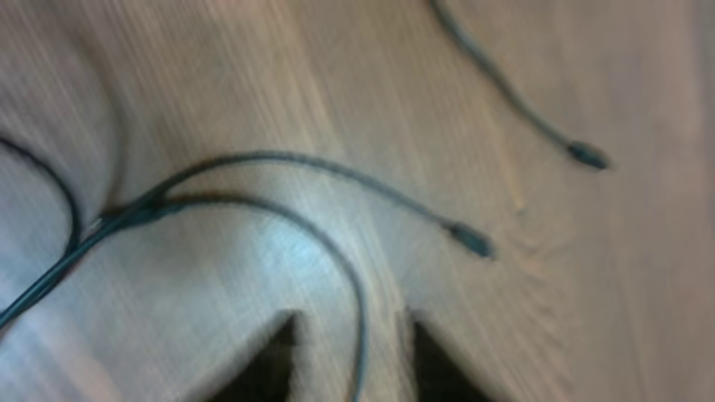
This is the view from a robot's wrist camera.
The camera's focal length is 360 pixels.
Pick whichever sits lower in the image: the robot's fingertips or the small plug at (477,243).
In the image, the robot's fingertips appear lower than the small plug at (477,243).
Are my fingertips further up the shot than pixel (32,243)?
Nope.
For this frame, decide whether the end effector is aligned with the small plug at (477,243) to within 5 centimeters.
Nope.
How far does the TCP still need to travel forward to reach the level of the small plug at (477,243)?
The approach depth from the fingertips to the small plug at (477,243) is about 15.4 centimeters.
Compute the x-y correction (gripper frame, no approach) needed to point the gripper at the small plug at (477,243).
In the tool frame, pointing the fingers straight at the small plug at (477,243) calls for a shift of 8.8 centimeters to the right and 7.2 centimeters down.
